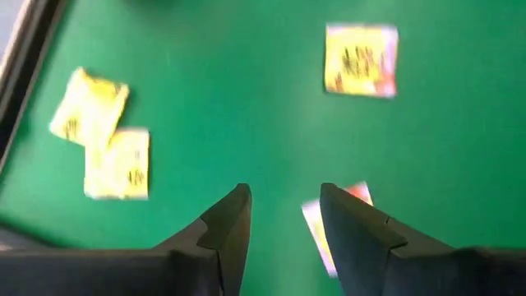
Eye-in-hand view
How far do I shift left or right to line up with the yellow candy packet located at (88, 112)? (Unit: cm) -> Left 22.4 cm
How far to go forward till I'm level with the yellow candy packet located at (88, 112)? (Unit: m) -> 0.218 m
